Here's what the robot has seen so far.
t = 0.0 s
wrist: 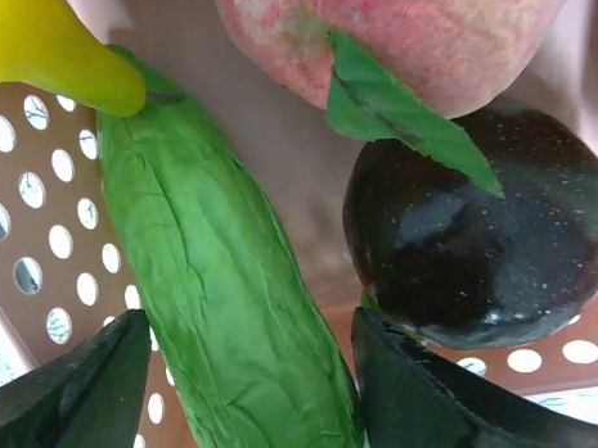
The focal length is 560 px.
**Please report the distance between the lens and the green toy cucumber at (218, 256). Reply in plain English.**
Measured from the camera, the green toy cucumber at (218, 256) is 5.0in away.

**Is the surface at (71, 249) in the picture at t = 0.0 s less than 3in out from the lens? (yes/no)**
No.

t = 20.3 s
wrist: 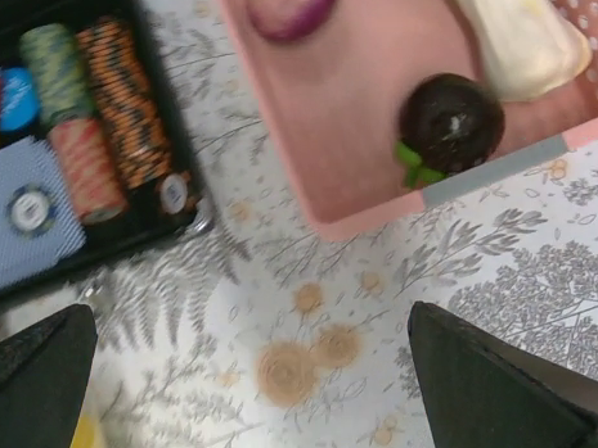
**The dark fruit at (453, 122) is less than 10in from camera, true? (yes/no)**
No.

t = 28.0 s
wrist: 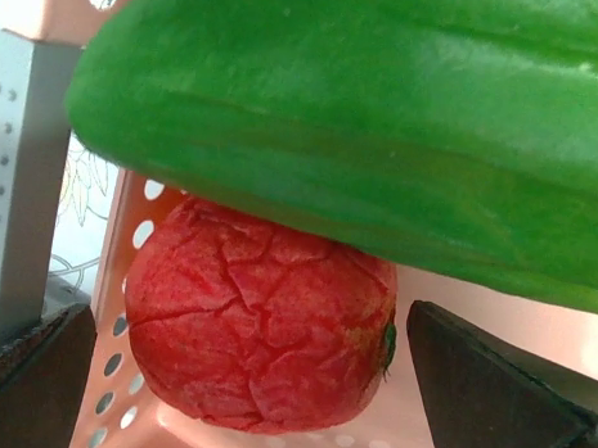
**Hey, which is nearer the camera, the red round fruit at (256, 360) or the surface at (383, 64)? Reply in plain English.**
In this photo, of the red round fruit at (256, 360) and the surface at (383, 64), the one closer to the camera is the surface at (383, 64).

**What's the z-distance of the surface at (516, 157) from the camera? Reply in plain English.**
The distance between the lens and the surface at (516, 157) is 3.1in.

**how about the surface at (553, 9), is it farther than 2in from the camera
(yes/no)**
Yes.

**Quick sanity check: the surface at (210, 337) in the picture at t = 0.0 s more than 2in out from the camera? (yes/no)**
Yes.

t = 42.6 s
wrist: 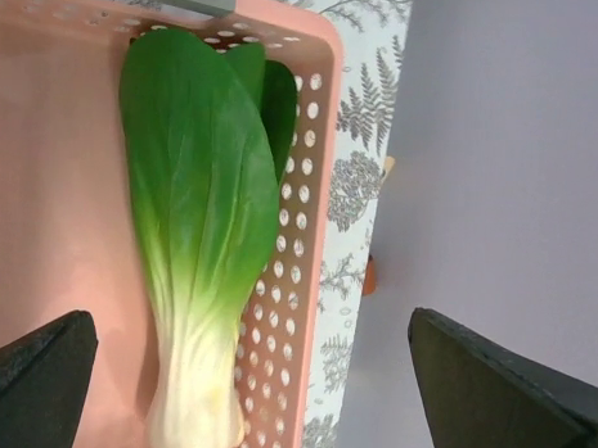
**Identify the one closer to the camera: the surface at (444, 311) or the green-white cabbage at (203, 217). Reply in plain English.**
Out of the surface at (444, 311) and the green-white cabbage at (203, 217), closest to the camera is the green-white cabbage at (203, 217).

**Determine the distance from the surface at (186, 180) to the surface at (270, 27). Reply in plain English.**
As the crow flies, the surface at (186, 180) to the surface at (270, 27) is 3.3in.

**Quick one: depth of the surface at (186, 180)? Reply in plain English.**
The camera depth at the surface at (186, 180) is 10.3in.

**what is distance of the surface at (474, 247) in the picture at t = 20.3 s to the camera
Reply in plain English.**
Looking through the camera, the surface at (474, 247) in the picture at t = 20.3 s is about 15.3in away.

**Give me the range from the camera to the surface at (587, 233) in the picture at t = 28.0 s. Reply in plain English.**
In camera coordinates, the surface at (587, 233) in the picture at t = 28.0 s has a depth of 3.2in.

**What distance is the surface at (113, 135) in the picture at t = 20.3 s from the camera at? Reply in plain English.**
By my estimate, the surface at (113, 135) in the picture at t = 20.3 s is 15.1in from the camera.

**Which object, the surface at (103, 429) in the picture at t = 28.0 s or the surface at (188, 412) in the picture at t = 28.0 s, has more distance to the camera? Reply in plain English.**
Between the surface at (188, 412) in the picture at t = 28.0 s and the surface at (103, 429) in the picture at t = 28.0 s, the one that lies farther from the camera is the surface at (103, 429) in the picture at t = 28.0 s.

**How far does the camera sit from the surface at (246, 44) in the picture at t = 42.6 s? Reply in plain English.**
The surface at (246, 44) in the picture at t = 42.6 s lies at roughly 10.8in from the camera.

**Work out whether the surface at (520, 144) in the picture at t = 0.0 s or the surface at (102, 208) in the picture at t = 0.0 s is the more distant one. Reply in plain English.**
Of the surface at (520, 144) in the picture at t = 0.0 s and the surface at (102, 208) in the picture at t = 0.0 s, the one with the larger depth is the surface at (102, 208) in the picture at t = 0.0 s.

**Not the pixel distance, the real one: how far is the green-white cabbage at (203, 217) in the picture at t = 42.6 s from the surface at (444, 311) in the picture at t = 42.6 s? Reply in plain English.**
The direct distance between the green-white cabbage at (203, 217) in the picture at t = 42.6 s and the surface at (444, 311) in the picture at t = 42.6 s works out to 8.7in.

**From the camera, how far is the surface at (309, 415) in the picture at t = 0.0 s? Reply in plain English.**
The depth of the surface at (309, 415) in the picture at t = 0.0 s is 4.8in.

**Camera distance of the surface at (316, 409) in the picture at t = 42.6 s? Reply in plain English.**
The distance from the camera to the surface at (316, 409) in the picture at t = 42.6 s is 16.8in.

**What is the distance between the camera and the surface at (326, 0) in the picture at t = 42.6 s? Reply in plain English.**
The camera depth at the surface at (326, 0) in the picture at t = 42.6 s is 15.1in.

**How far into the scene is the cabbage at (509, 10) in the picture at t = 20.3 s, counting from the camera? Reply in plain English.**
The estimated depth of the cabbage at (509, 10) in the picture at t = 20.3 s from the camera is 13.6in.

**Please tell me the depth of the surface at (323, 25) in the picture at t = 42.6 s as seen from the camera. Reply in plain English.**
The depth of the surface at (323, 25) in the picture at t = 42.6 s is 11.1in.

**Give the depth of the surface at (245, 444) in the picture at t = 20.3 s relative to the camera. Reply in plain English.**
Along the camera's viewing axis, the surface at (245, 444) in the picture at t = 20.3 s is 15.3in out.

